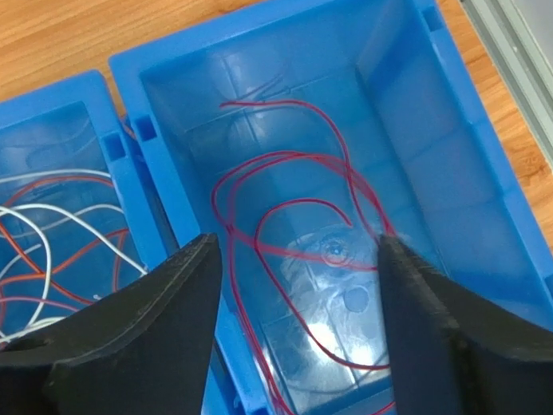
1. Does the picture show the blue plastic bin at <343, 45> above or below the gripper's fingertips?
In the picture, the blue plastic bin at <343, 45> is above the gripper's fingertips.
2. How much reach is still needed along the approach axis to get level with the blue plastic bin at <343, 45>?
17.5 cm from the fingertips.
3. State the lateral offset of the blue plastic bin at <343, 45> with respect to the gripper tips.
My estimate is 2.6 cm right.
